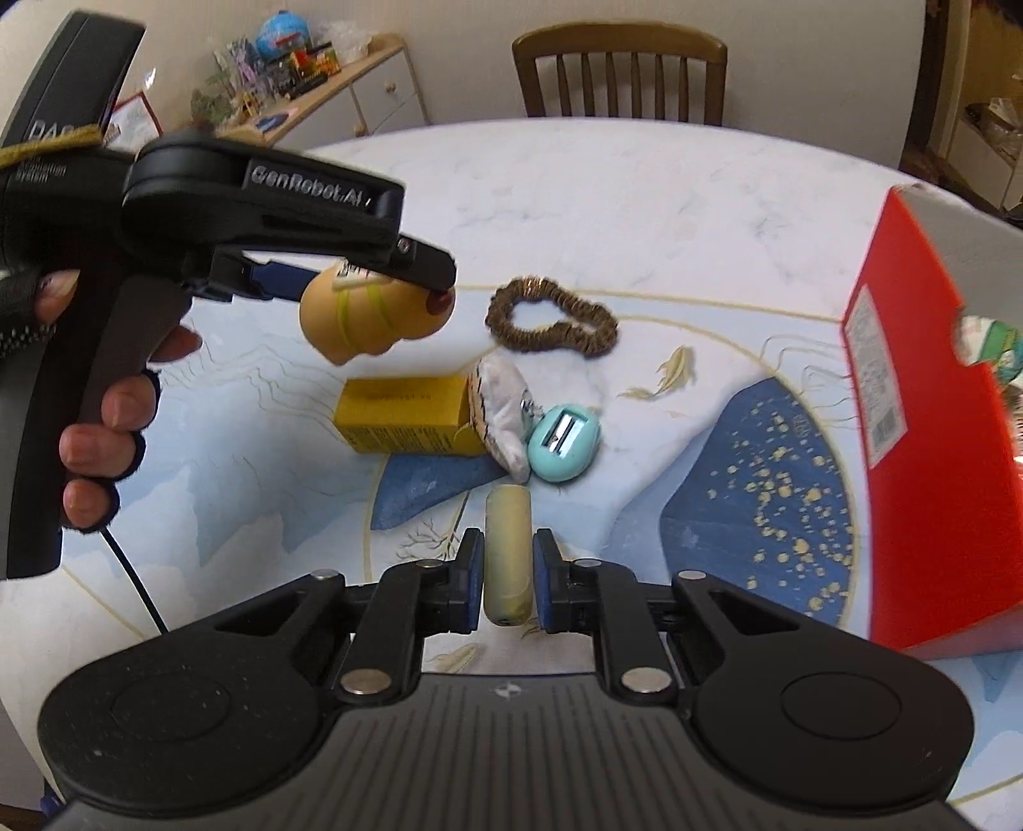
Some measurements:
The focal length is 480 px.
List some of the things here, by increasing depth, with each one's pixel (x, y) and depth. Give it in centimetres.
teal pencil sharpener: [565, 442]; 22.1 cm
yellow box: [423, 415]; 22.7 cm
brown hair tie: [595, 333]; 26.6 cm
wooden chair: [584, 39]; 74.4 cm
wooden cabinet: [379, 93]; 84.6 cm

